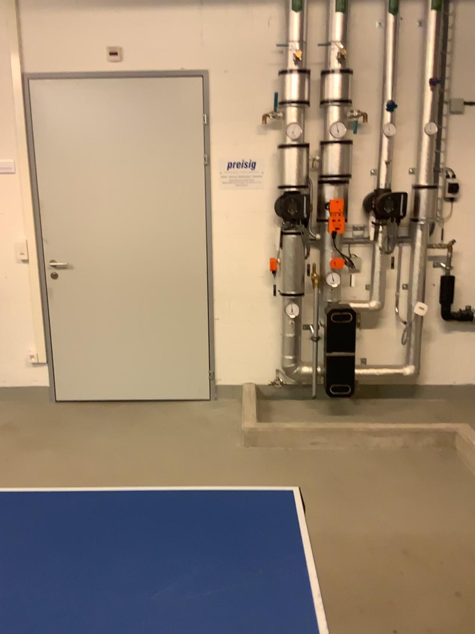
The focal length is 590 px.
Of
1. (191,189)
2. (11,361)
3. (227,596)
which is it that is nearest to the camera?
(227,596)

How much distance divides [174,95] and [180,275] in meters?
1.18

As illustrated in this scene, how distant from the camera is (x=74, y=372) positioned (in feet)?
13.9

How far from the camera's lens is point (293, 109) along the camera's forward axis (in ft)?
12.1

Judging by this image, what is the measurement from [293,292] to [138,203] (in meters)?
1.20

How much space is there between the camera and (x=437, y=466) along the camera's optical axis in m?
3.21

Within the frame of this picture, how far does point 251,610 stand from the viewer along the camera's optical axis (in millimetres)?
1083

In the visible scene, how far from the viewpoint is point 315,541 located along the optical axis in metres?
2.54

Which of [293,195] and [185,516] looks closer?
[185,516]

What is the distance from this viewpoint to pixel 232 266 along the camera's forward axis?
4074 mm

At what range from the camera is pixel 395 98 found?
3.80 m

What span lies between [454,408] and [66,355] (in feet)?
8.91

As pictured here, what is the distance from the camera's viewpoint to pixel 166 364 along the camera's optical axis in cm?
422

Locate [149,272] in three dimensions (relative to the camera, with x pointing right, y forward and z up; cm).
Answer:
(-61, 407, 31)

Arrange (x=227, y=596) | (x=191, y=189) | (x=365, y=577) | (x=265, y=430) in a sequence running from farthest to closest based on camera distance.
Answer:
(x=191, y=189), (x=265, y=430), (x=365, y=577), (x=227, y=596)

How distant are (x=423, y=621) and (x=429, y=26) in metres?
3.30

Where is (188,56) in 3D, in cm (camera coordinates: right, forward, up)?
(-32, 377, 167)

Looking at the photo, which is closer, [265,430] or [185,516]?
[185,516]

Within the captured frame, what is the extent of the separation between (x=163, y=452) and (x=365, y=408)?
1.42 meters

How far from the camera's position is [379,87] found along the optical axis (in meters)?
3.81

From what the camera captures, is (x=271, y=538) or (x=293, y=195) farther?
(x=293, y=195)

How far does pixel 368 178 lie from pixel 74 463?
2.59 m

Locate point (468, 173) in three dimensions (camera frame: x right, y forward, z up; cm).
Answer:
(152, 389, 95)
